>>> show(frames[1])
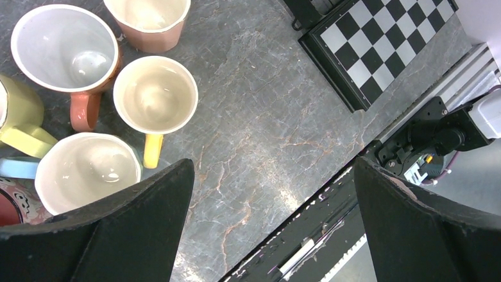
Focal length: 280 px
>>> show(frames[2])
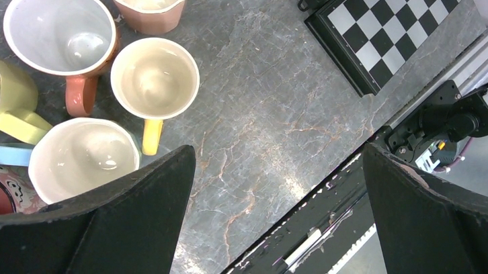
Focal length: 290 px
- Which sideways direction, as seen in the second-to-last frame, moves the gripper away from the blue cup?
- Right.
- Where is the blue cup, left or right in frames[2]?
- Left.
